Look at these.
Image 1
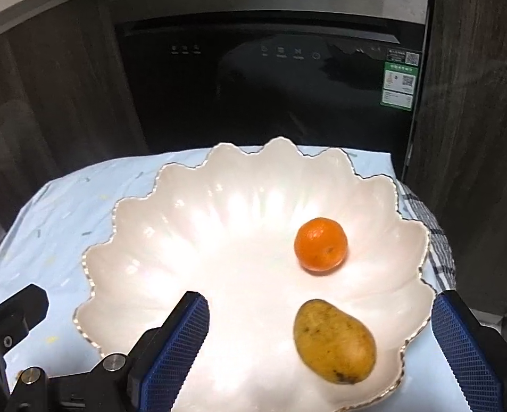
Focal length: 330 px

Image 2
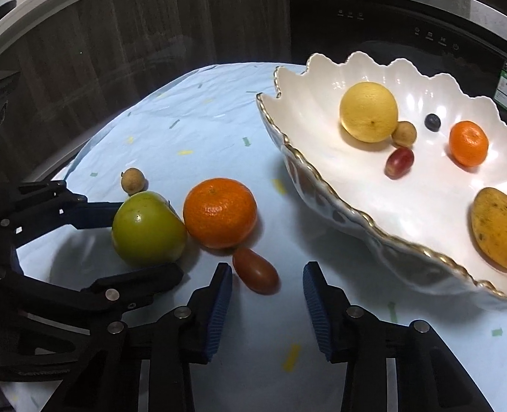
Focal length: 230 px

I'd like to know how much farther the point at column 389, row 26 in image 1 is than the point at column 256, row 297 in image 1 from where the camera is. Roughly 5.2 centimetres farther from the camera.
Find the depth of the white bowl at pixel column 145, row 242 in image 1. I'd estimate 31.3 centimetres.
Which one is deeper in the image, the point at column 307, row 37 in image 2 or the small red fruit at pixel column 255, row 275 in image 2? It's the point at column 307, row 37 in image 2.
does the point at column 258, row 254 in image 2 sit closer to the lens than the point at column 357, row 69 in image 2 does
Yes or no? Yes.
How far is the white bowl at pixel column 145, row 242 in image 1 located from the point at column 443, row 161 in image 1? Close to 41.0 centimetres.
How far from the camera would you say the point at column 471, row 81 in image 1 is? Its depth is about 32.2 centimetres.
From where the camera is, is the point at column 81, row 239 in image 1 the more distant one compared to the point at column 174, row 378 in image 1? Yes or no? Yes.
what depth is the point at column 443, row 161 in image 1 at That's 42.0 centimetres.
